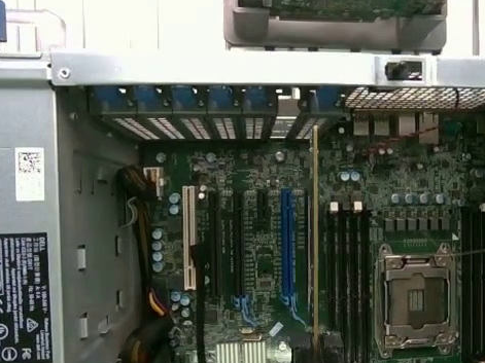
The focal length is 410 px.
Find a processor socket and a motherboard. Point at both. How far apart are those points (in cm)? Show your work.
Processor socket: at (415, 315), depth ≈ 36.3 cm
Motherboard: at (358, 232), depth ≈ 35.7 cm
Offset in the image plane ≈ 9.1 cm
Depth offset = 36.3 − 35.7 = 0.6 cm
Distance = √(offset in the image plane² + depth offset²) = √(9.1² + 0.6²) = 9.1 cm
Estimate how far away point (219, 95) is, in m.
0.229
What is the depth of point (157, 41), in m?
0.357
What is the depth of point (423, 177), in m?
0.365
